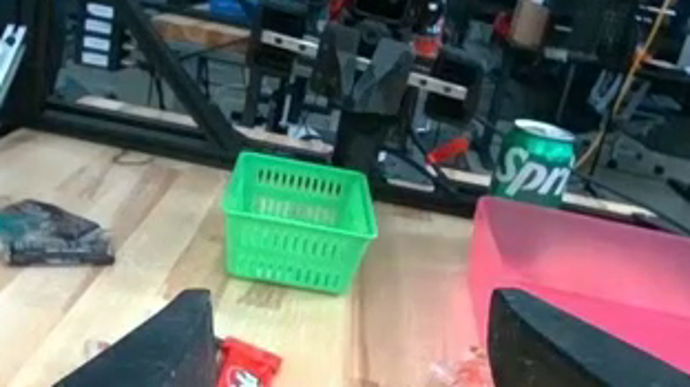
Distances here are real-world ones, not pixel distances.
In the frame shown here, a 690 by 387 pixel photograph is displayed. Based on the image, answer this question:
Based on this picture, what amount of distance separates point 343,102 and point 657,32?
3.853 meters

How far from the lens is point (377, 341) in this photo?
483 mm

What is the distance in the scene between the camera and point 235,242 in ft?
1.672

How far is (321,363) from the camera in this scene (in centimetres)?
44.2

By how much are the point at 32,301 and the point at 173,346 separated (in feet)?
1.305

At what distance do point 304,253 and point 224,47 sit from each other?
1299 millimetres

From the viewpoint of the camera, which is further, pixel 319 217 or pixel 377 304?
pixel 319 217

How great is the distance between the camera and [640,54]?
12.596ft

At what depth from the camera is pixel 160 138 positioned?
2.487 ft

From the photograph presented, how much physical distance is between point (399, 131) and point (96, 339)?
444 mm

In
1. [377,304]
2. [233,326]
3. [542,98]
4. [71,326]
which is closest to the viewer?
[71,326]

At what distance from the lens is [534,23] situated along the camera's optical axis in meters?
3.781

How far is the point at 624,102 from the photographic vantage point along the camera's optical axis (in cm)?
425.6

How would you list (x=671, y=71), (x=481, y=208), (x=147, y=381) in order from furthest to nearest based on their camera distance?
(x=671, y=71) > (x=481, y=208) > (x=147, y=381)

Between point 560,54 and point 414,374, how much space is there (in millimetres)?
3645

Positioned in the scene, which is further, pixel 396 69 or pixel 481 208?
pixel 481 208

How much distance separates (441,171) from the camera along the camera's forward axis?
31.74 inches

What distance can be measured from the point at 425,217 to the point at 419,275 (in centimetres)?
14.8

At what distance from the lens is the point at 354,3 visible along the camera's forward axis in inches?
22.38

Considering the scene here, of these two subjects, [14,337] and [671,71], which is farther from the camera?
[671,71]

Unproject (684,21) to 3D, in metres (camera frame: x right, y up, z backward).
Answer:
(1.860, 0.947, -4.062)

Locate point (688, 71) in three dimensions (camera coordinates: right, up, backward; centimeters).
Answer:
(184.9, 65.5, -398.5)

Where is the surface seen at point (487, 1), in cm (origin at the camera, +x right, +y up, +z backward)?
(81.3, 110.5, -420.3)
